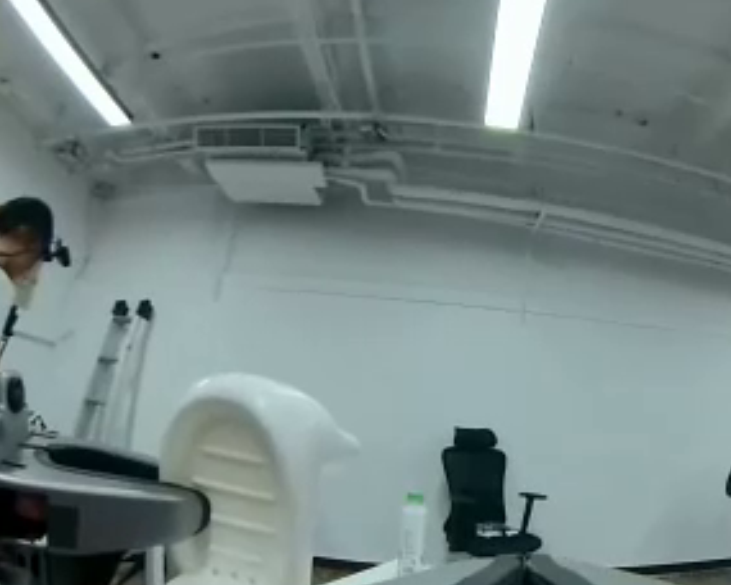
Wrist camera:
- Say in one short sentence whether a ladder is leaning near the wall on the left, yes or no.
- Yes, there is a ladder by the wall on the left.
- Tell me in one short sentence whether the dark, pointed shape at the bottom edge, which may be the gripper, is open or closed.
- The dark shape at the bottom edge looks closed, with its parts meeting in the middle.
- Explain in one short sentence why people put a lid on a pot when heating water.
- A lid keeps the heat in, so the water boils faster.
- Camera-wise, the spot seen at <244, 481> or point <316, 383>, which is closer?
- The spot seen at <244, 481>
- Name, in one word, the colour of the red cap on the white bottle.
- Green
